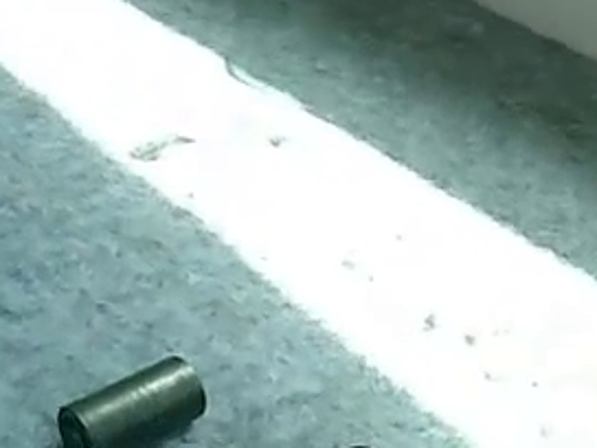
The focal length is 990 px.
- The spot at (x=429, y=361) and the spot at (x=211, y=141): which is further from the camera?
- Looks like the spot at (x=211, y=141).
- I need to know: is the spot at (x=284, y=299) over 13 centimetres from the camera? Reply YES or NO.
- YES
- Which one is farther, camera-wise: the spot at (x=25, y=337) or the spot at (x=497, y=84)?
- The spot at (x=497, y=84) is the more distant one.
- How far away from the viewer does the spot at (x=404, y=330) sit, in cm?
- Estimated at 30.3 centimetres.
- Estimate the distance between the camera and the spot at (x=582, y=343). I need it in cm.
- 31.3 centimetres or so.
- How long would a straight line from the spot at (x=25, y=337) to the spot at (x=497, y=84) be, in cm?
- They're about 25.3 centimetres apart.
